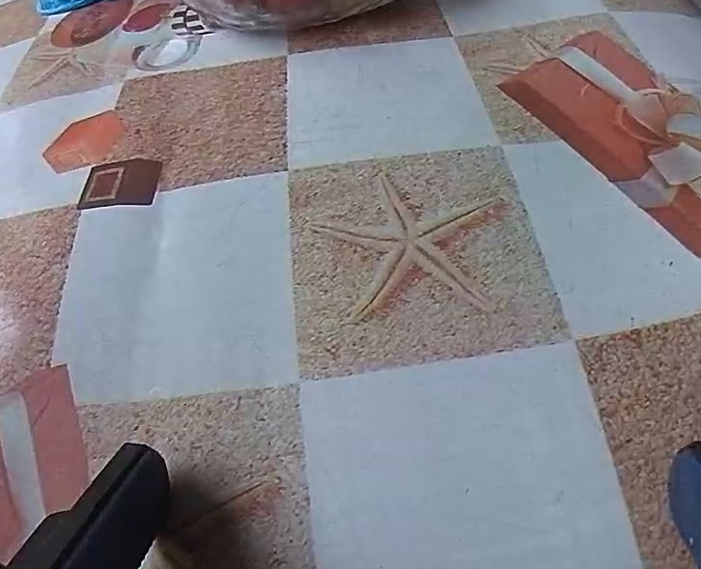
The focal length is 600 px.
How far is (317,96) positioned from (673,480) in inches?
5.96

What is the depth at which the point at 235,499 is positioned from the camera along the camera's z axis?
0.112 metres

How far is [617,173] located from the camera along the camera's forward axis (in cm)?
15.2

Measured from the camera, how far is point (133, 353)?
13.5 cm

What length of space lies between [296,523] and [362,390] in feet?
0.103

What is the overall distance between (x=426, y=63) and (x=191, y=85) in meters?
0.083

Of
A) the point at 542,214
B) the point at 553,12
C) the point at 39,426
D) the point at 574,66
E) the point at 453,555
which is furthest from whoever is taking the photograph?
the point at 553,12

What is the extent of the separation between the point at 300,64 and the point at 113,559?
0.553 feet

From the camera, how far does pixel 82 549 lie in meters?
0.078

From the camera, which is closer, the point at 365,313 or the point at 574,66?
the point at 365,313

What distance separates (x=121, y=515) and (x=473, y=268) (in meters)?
0.095

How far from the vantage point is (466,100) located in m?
0.178

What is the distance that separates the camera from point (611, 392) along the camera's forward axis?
0.116m

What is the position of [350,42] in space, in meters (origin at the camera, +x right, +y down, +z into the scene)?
(-0.001, -0.088, 0.206)

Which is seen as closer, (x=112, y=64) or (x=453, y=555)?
(x=453, y=555)

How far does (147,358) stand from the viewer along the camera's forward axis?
5.26 inches

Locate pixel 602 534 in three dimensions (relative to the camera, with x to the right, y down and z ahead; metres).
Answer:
(0.047, 0.048, 0.099)

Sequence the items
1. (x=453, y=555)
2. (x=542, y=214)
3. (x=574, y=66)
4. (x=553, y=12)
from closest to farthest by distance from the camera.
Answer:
(x=453, y=555) < (x=542, y=214) < (x=574, y=66) < (x=553, y=12)

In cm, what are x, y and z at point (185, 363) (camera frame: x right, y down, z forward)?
(-3.8, 1.8, 13.2)

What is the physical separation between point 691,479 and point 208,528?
9.4 cm

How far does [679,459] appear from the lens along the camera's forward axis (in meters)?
0.098

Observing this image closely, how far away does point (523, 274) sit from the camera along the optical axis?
0.449 feet
